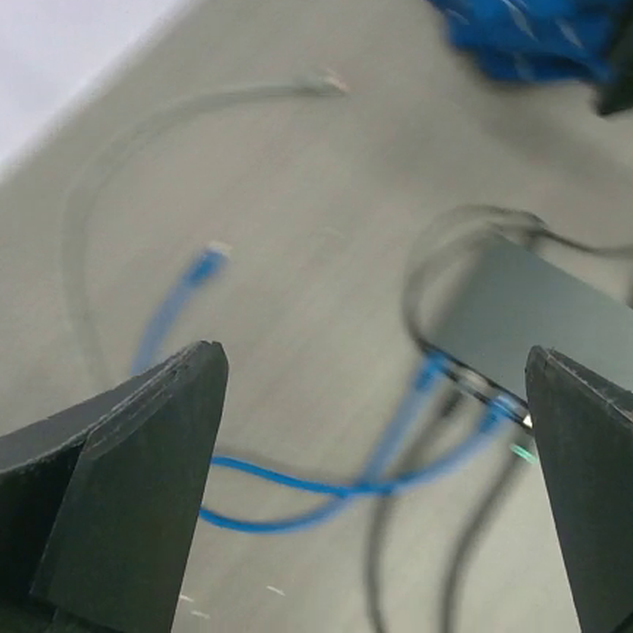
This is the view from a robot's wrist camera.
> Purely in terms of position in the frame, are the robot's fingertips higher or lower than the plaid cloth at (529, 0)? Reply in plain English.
In the frame, the robot's fingertips appear lower than the plaid cloth at (529, 0).
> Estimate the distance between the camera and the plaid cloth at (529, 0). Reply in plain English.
47.3 cm, roughly.
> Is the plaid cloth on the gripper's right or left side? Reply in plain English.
I'm going with right.
